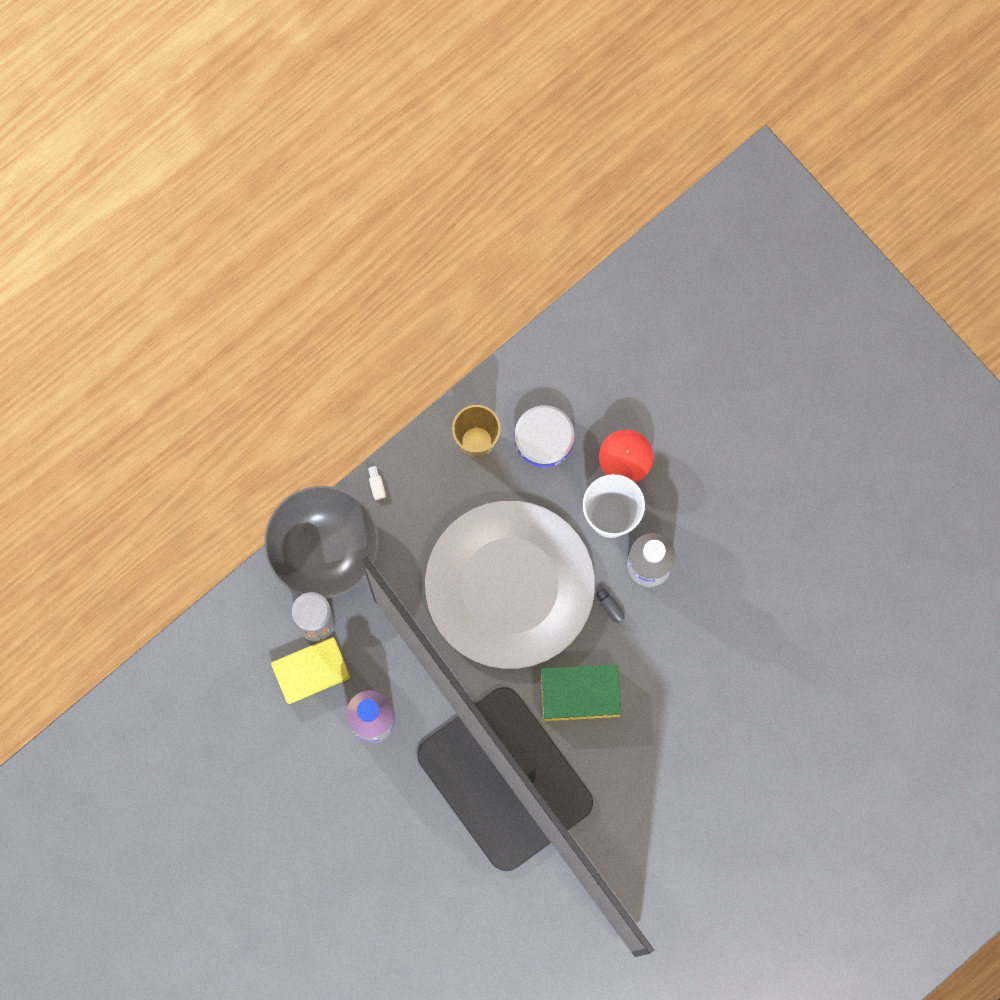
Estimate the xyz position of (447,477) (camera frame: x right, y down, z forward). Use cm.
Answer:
(-7.5, -3.2, 397.7)

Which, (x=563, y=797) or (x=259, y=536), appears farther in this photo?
(x=259, y=536)

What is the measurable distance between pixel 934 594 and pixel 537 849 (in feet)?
2.201

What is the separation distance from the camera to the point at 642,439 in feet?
12.882

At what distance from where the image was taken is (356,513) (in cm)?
393.8

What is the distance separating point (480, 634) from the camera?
392.9 centimetres

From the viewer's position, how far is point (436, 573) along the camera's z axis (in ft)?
12.918

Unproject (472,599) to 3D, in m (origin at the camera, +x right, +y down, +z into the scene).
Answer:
(-0.039, 0.141, 3.942)

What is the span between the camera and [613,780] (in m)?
3.902

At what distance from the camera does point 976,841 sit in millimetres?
3888

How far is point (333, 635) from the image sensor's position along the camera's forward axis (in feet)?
12.918

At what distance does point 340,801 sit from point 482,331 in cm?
129.1

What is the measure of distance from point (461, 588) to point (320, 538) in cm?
21.4

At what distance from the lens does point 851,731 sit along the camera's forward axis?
3.914 metres

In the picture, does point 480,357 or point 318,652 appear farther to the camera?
point 480,357

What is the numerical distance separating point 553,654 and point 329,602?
0.327 metres

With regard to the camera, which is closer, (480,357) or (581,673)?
(581,673)
